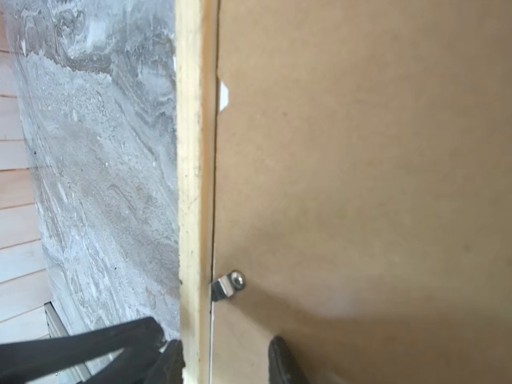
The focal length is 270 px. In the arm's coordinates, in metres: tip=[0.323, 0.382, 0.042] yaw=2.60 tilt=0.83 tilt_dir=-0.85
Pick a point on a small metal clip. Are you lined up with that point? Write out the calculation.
Small metal clip: at (229, 283)
Going straight down, the gripper lands at: (250, 332)
Gap right in the picture ~ -0.011 m
Gap up in the picture ~ 0.016 m
Picture right, in the arm's axes = (cos(yaw), sin(yaw)) = (cos(2.60), sin(2.60)) = (-0.857, 0.516)
Picture up, in the arm's axes = (-sin(yaw), cos(yaw)) = (-0.516, -0.857)
Move = gap right * picture right + gap up * picture up = -0.011 * (-0.857, 0.516) + 0.016 * (-0.516, -0.857) = (0.001, -0.019) m
Target = tip + move = (0.323, 0.382) + (0.001, -0.019) = (0.324, 0.363) m
Distance to move = sqrt(0.001**2 + (-0.019)**2) = 0.019 m
Lined up (within 0.02 m)? 0.019 < 0.02, so yes
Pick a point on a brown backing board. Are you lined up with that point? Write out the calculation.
Brown backing board: at (421, 172)
Going straight down, the gripper lands at: (250, 332)
Gap right in the picture ~ 0.046 m
Gap up in the picture ~ 0.063 m
Picture right, in the arm's axes = (cos(yaw), sin(yaw)) = (cos(2.60), sin(2.60)) = (-0.857, 0.516)
Picture up, in the arm's axes = (-sin(yaw), cos(yaw)) = (-0.516, -0.857)
Move = gap right * picture right + gap up * picture up = 0.046 * (-0.857, 0.516) + 0.063 * (-0.516, -0.857) = (-0.072, -0.030) m
Target = tip + move = (0.323, 0.382) + (-0.072, -0.030) = (0.251, 0.352) m
Distance to move = sqrt((-0.072)**2 + (-0.030)**2) = 0.078 m
Lined up (within 0.02 m)? 0.078 >= 0.02, so no
